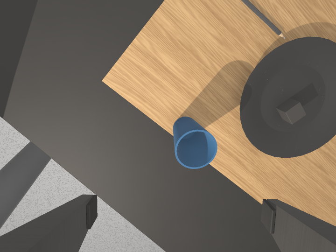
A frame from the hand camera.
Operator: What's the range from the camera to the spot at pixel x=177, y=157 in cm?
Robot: About 37.7 centimeters from the camera.
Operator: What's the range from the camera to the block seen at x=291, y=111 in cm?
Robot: About 44.0 centimeters from the camera.
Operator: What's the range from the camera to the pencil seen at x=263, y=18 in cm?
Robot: About 40.8 centimeters from the camera.
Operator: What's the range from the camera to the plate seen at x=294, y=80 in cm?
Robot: About 45.6 centimeters from the camera.
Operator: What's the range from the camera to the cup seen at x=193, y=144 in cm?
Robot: About 44.8 centimeters from the camera.
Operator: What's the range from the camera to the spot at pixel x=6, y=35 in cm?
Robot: About 37.9 centimeters from the camera.
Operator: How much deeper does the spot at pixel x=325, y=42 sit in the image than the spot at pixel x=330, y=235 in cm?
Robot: Looks like 31.8 centimeters.
